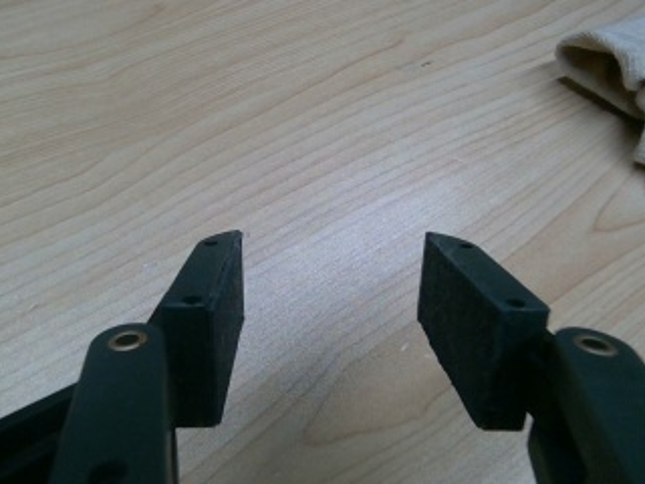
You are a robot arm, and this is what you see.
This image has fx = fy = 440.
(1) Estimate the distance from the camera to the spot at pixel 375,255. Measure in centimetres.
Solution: 15.7 cm.
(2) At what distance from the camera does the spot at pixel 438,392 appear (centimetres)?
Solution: 13.2 cm.
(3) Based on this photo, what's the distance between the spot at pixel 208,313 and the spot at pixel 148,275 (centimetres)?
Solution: 8.5 cm.
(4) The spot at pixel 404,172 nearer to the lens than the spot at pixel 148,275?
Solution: No.
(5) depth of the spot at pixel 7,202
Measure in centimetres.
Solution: 15.6 cm.
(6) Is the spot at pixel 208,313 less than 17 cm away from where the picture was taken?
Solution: Yes.
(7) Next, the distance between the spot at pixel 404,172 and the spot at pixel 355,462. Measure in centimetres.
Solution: 10.9 cm.
